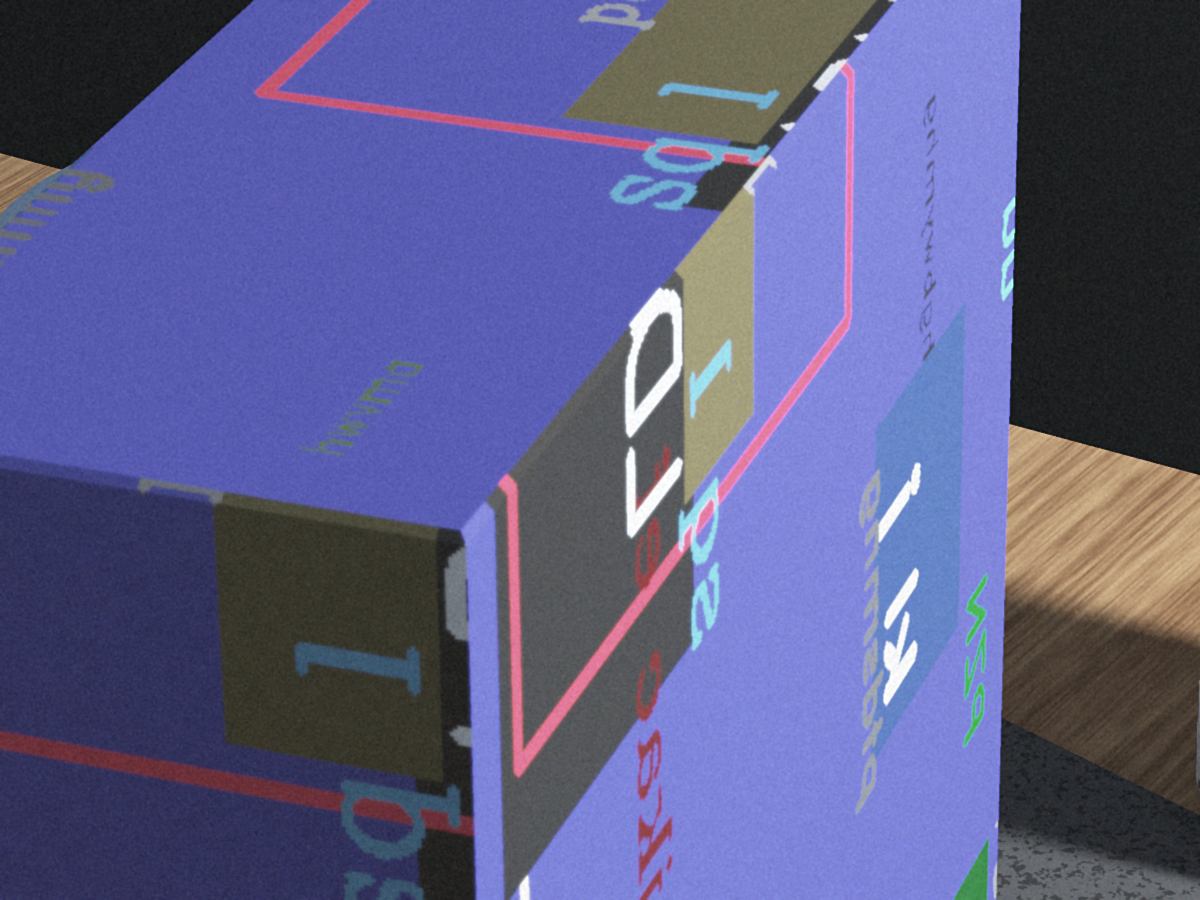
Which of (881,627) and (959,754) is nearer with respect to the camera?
(881,627)

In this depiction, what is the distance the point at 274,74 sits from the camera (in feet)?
1.60

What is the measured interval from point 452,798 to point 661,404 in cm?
4.8

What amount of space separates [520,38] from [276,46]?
0.02 metres

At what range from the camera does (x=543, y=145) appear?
47.3 centimetres

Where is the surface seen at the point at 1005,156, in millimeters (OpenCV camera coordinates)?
(44, -32, 550)

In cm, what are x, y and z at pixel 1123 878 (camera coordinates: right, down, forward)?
(7.6, 6.2, 74.0)

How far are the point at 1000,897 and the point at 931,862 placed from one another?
172 millimetres

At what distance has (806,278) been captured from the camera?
0.48 meters

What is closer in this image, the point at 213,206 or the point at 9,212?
the point at 213,206

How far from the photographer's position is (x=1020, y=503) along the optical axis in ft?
2.77

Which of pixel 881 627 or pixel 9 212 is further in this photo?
pixel 9 212

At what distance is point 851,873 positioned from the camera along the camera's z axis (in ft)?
1.75

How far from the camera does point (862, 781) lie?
0.53 meters

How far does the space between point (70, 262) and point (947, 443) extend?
12.6 cm

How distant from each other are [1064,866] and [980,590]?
18.2cm

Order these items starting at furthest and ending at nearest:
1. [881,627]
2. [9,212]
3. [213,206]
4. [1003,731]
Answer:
1. [9,212]
2. [1003,731]
3. [881,627]
4. [213,206]

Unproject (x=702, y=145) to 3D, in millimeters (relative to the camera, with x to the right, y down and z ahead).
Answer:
(9, -28, 472)

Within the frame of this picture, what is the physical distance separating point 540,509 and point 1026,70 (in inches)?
29.93

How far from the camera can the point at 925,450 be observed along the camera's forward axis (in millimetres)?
536

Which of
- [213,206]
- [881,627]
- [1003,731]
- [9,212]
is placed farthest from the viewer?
[9,212]

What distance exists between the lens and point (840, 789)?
0.52m

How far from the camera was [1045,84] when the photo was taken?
1168mm
